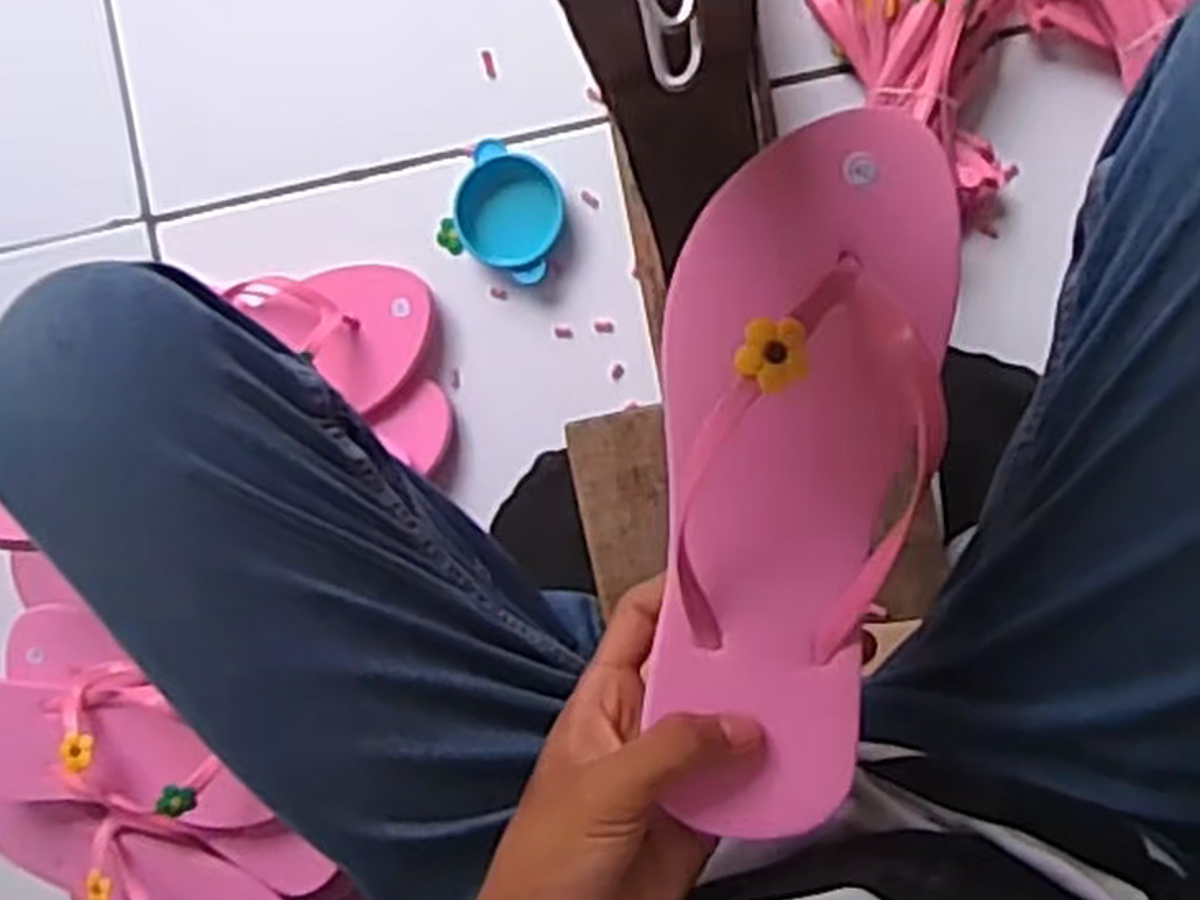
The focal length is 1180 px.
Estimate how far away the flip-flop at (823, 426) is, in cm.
38.4
